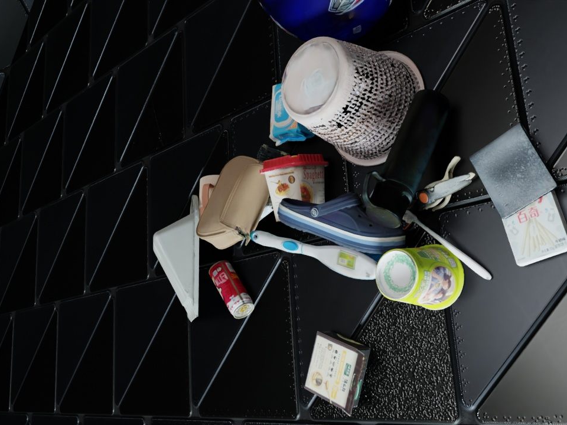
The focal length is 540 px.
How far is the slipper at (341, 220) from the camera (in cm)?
96.6
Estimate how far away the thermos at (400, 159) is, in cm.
87.9
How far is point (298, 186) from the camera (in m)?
1.032
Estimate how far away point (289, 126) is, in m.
1.119
